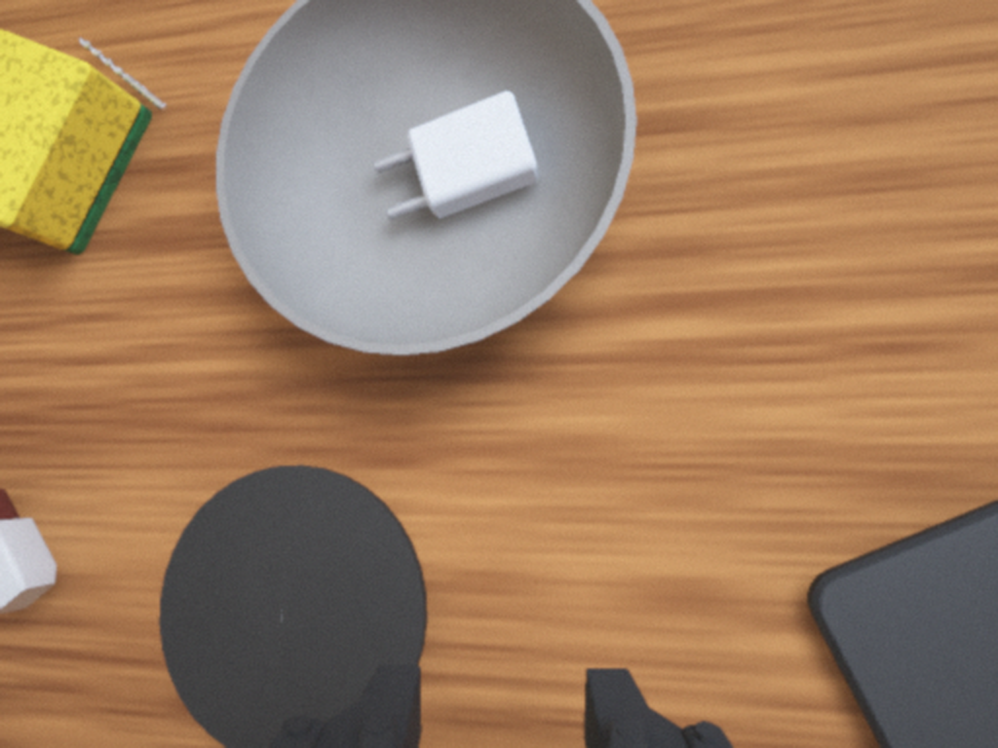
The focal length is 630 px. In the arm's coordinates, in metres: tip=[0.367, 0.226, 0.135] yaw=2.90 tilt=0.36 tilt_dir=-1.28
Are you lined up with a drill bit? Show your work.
Drill bit: at (127, 78)
Spot straight below the gripper: (539, 631)
Gap right in the picture ≈ -0.175 m
Gap up in the picture ≈ 0.214 m
Picture right, in the arm's axes = (cos(yaw), sin(yaw)) = (cos(2.90), sin(2.90)) = (-0.971, 0.239)
Picture up, in the arm's axes = (-sin(yaw), cos(yaw)) = (-0.239, -0.971)
Move = gap right × picture right + gap up × picture up = -0.175 × (-0.971, 0.239) + 0.214 × (-0.239, -0.971) = (0.119, -0.250) m
New position = tip + move = (0.367, 0.226) + (0.119, -0.250) = (0.486, -0.024) m
Distance to move = √(0.119² + (-0.250)²) = 0.277 m
Lined up (within 0.02 m)? 0.277 ≥ 0.02, so no
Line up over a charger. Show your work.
Charger: at (466, 158)
Spot straight below the gripper: (539, 631)
Gap right in the picture ≈ -0.022 m
Gap up in the picture ≈ 0.156 m
Picture right, in the arm's axes = (cos(yaw), sin(yaw)) = (cos(2.90), sin(2.90)) = (-0.971, 0.239)
Picture up, in the arm's axes = (-sin(yaw), cos(yaw)) = (-0.239, -0.971)
Move = gap right × picture right + gap up × picture up = -0.022 × (-0.971, 0.239) + 0.156 × (-0.239, -0.971) = (-0.016, -0.157) m
New position = tip + move = (0.367, 0.226) + (-0.016, -0.157) = (0.351, 0.069) m
Distance to move = √((-0.016)² + (-0.157)²) = 0.158 m
Lined up to begin with (within 0.02 m)? 0.158 ≥ 0.02, so no
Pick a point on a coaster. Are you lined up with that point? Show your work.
Coaster: at (287, 602)
Spot straight below the gripper: (539, 631)
Gap right in the picture ≈ -0.088 m
Gap up in the picture ≈ 0.005 m
Picture right, in the arm's axes = (cos(yaw), sin(yaw)) = (cos(2.90), sin(2.90)) = (-0.971, 0.239)
Picture up, in the arm's axes = (-sin(yaw), cos(yaw)) = (-0.239, -0.971)
Move = gap right × picture right + gap up × picture up = -0.088 × (-0.971, 0.239) + 0.005 × (-0.239, -0.971) = (0.084, -0.026) m
New position = tip + move = (0.367, 0.226) + (0.084, -0.026) = (0.451, 0.200) m
Distance to move = √(0.084² + (-0.026)²) = 0.088 m
Lined up (within 0.02 m)? 0.088 ≥ 0.02, so no
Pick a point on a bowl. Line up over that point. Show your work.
Bowl: at (361, 113)
Spot straight below the gripper: (539, 631)
Gap right in the picture ≈ -0.067 m
Gap up in the picture ≈ 0.184 m
Picture right, in the arm's axes = (cos(yaw), sin(yaw)) = (cos(2.90), sin(2.90)) = (-0.971, 0.239)
Picture up, in the arm's axes = (-sin(yaw), cos(yaw)) = (-0.239, -0.971)
Move = gap right × picture right + gap up × picture up = -0.067 × (-0.971, 0.239) + 0.184 × (-0.239, -0.971) = (0.021, -0.195) m
New position = tip + move = (0.367, 0.226) + (0.021, -0.195) = (0.388, 0.031) m
Distance to move = √(0.021² + (-0.195)²) = 0.196 m
Lined up to begin with (within 0.02 m)? 0.196 ≥ 0.02, so no
